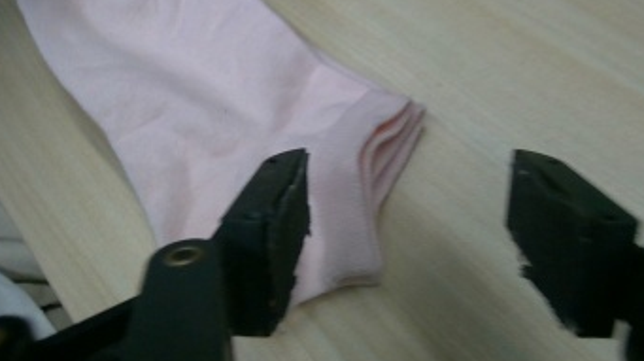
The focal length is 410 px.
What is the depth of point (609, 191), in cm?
13.3
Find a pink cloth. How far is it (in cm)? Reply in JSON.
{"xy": [208, 93], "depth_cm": 15.8}
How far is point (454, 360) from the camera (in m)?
0.12
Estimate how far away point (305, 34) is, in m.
0.17
